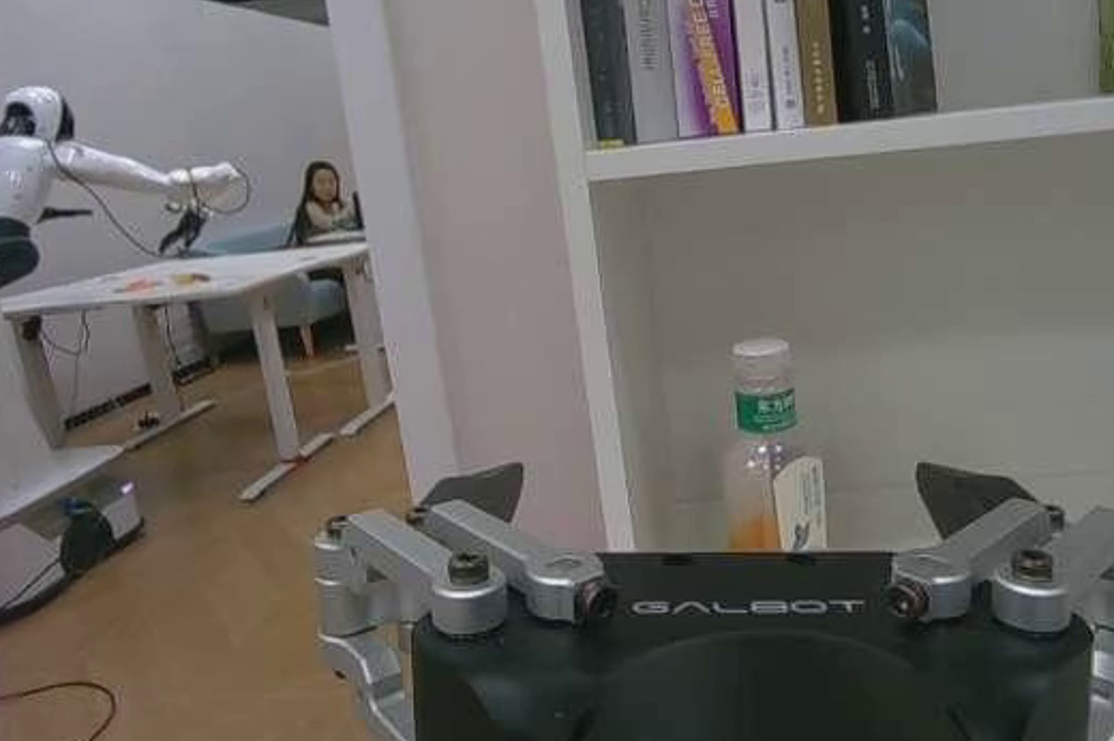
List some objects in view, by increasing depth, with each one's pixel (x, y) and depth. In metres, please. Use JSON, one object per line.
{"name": "clear plastic bottle", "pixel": [765, 412], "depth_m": 0.555}
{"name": "white table", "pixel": [256, 279], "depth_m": 2.891}
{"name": "blue sofa", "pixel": [300, 303], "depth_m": 4.645}

